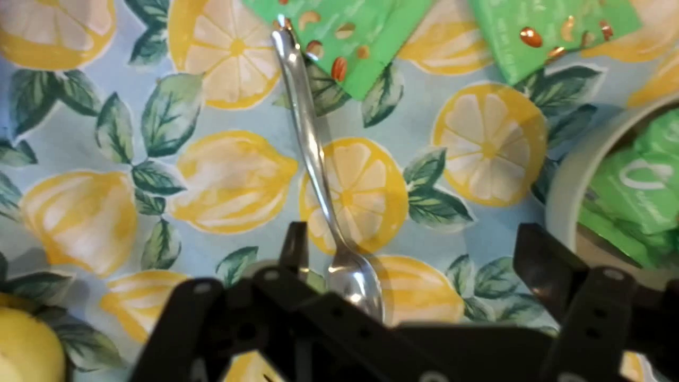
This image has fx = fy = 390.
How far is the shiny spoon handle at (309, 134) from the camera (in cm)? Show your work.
Actual size ≈ 14.2 cm
Edges: (283, 27), (338, 247)
Size in the image = sqrt((338 - 283)^2 + (247 - 27)^2) = 227 px
Distance from the camera = focal length * actual size / size in the image = 390 * 14.2 / 227 = 24.4 cm
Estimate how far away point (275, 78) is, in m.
0.243
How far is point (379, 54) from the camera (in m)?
0.238
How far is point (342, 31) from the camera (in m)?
0.228
